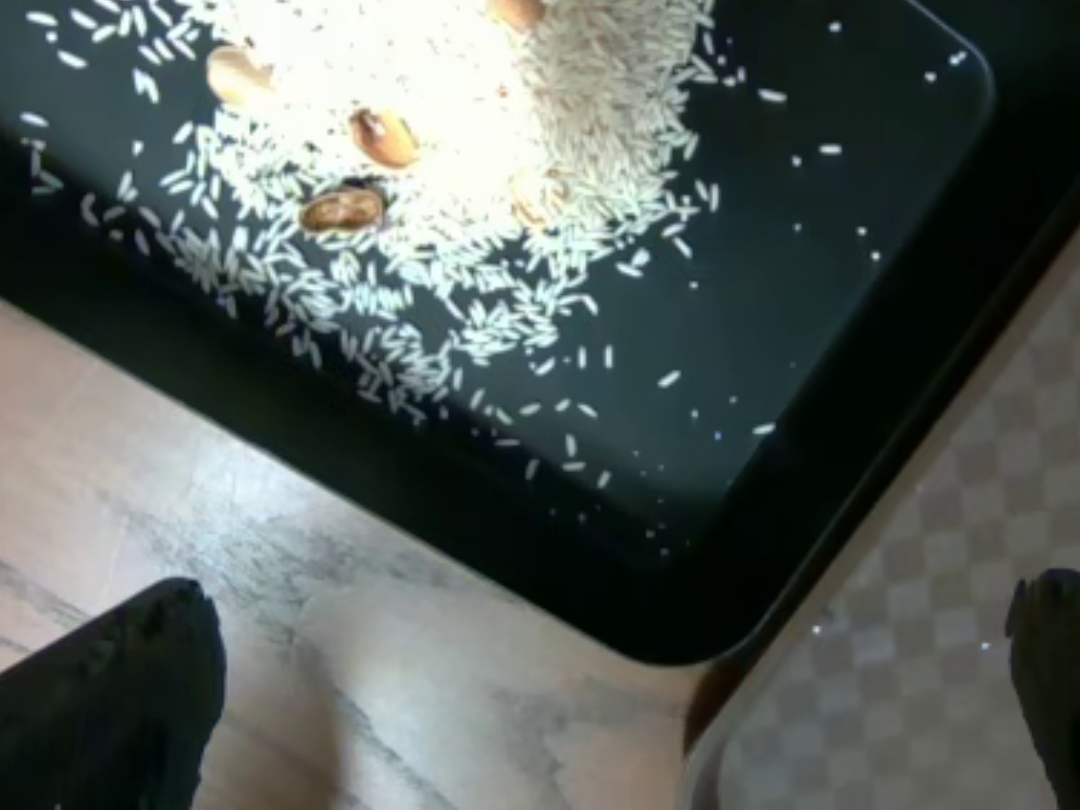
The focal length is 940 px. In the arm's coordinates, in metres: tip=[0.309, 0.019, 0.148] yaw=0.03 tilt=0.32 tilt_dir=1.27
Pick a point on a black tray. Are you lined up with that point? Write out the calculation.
Black tray: pixel (837, 334)
Spot straight below the gripper: (541, 333)
Error right in the picture ≈ 0.081 m
Error up in the picture ≈ 0.000 m
Picture right, in the arm's axes = (cos(yaw), sin(yaw)) = (cos(0.03), sin(0.03)) = (1.000, 0.030)
Picture up, in the arm's axes = (-sin(yaw), cos(yaw)) = (-0.030, 1.000)
Move = error right * picture right + error up * picture up = 0.081 * (1.000, 0.030) + 0.000 * (-0.030, 1.000) = (0.081, 0.002) m
New position = tip + move = (0.309, 0.019) + (0.081, 0.002) = (0.390, 0.021) m
Length of the move = sqrt(0.081^2 + 0.002^2) = 0.081 m
Lined up (within 0.02 m)? 0.081 >= 0.02, so no
